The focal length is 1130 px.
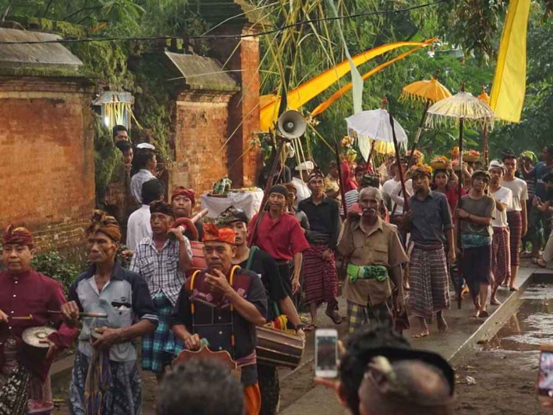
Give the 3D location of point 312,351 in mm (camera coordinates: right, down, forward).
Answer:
(351, 1405, 11070)

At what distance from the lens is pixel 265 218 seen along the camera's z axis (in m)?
10.8

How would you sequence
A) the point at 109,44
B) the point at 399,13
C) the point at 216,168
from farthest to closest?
the point at 399,13
the point at 216,168
the point at 109,44

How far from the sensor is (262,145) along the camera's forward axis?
18.1 metres

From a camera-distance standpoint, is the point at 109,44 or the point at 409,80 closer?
the point at 109,44

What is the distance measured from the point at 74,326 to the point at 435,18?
17.7 meters

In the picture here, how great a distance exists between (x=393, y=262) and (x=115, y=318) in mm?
3250

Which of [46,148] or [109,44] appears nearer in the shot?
[46,148]

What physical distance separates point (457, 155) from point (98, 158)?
539 centimetres

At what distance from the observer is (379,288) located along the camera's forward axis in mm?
9719

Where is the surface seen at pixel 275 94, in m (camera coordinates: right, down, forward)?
(-0.02, -1.91, 19.12)

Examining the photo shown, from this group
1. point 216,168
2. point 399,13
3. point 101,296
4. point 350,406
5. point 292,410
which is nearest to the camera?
point 350,406

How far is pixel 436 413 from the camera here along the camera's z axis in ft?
9.76

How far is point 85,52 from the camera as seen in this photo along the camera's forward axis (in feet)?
45.9

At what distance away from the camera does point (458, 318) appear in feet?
42.7

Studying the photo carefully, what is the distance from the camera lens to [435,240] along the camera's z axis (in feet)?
39.0

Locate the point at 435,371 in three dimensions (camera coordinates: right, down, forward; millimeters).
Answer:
(426, 441, 3049)

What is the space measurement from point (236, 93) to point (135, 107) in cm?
243

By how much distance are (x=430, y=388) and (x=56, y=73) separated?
992 cm

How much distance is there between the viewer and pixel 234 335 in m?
7.07

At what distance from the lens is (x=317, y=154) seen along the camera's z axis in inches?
829

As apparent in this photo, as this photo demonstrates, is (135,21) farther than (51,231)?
Yes

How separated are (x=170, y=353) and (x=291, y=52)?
8142 mm
